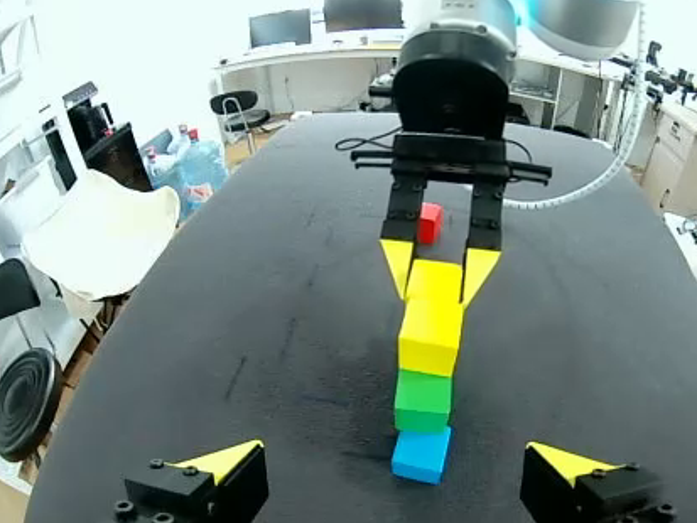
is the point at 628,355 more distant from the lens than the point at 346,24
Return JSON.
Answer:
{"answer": false}
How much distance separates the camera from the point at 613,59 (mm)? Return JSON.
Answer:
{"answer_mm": 1631}
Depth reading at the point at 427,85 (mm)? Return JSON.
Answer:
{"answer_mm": 182}
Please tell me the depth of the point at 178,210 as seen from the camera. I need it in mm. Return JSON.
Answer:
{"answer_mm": 1214}
